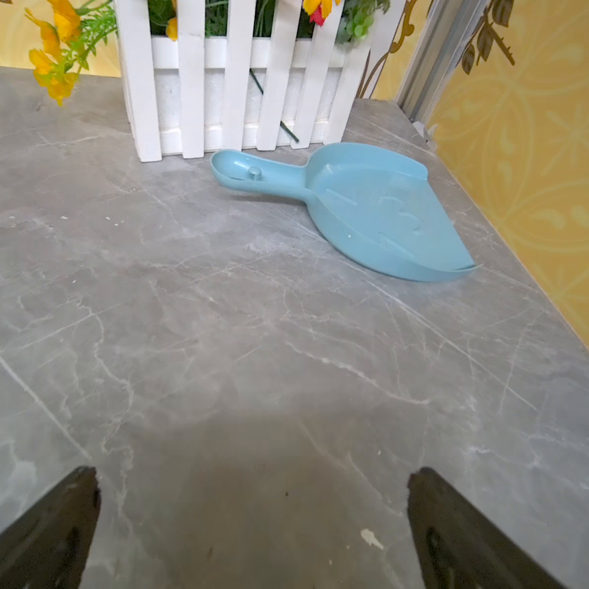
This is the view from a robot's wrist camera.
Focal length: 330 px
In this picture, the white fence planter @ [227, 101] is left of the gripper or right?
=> It's left for the white fence planter @ [227, 101].
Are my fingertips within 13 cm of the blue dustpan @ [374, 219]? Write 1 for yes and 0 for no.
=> 0
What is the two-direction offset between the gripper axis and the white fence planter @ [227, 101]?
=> Move 2 cm to the left and 10 cm up.
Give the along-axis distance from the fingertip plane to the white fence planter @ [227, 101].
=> Approx. 25 cm.
